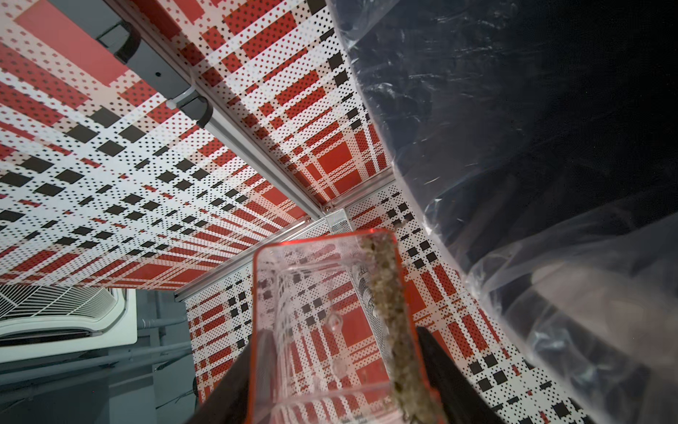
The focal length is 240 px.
what is distance of the point at (224, 22) to the camera
I need it in centimetres. Roughly is fine. Answer: About 27 cm
what is distance of the point at (336, 126) to the camera
I need it in centimetres. Roughly is fine. Answer: About 47 cm
what is distance of the point at (499, 291) to the camera
I need it in centimetres. Roughly is fine. Answer: About 12 cm
